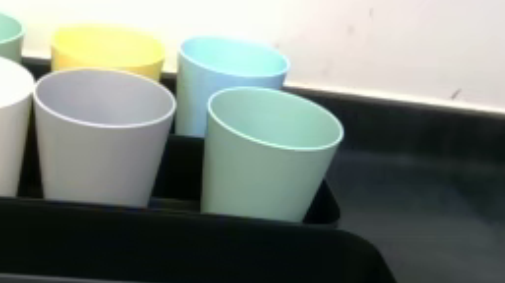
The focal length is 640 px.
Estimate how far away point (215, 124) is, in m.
0.363
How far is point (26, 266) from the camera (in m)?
0.349
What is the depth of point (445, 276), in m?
0.424
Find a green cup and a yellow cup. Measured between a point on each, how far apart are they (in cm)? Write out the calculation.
Green cup: at (256, 179), depth ≈ 35.6 cm
Yellow cup: at (91, 46), depth ≈ 46.0 cm
Difference in the image plane ≈ 14.7 cm
Depth difference = 46.0 − 35.6 = 10.4 cm
Total distance = √(difference in the image plane² + depth difference²) = √(14.7² + 10.4²) = 18.0 cm
